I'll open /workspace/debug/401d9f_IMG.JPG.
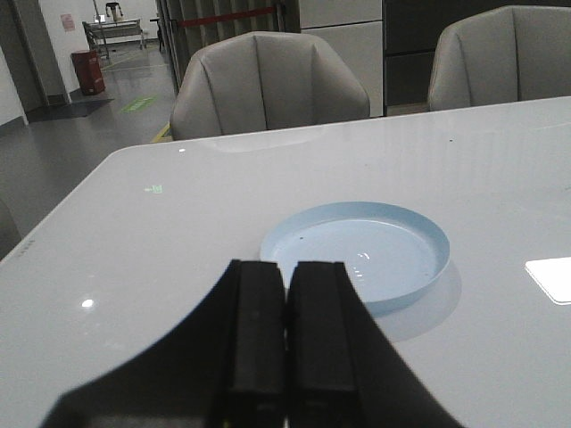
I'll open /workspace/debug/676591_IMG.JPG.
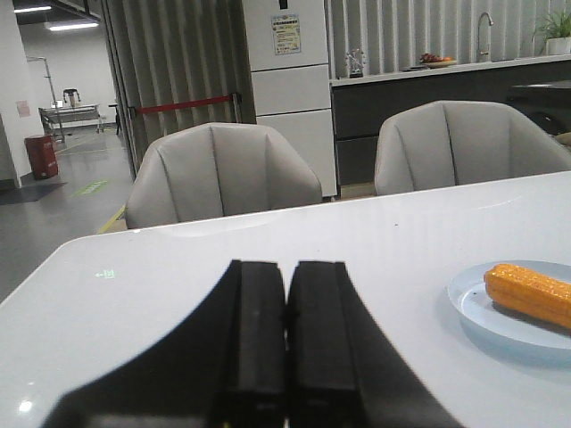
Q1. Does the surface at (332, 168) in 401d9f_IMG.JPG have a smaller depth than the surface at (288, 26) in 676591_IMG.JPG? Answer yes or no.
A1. Yes

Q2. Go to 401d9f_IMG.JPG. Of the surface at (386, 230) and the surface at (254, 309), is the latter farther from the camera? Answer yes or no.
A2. No

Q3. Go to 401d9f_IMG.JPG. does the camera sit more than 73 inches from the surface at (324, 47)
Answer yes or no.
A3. No

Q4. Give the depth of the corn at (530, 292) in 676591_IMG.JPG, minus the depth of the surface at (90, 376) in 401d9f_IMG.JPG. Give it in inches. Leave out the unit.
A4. 4.2

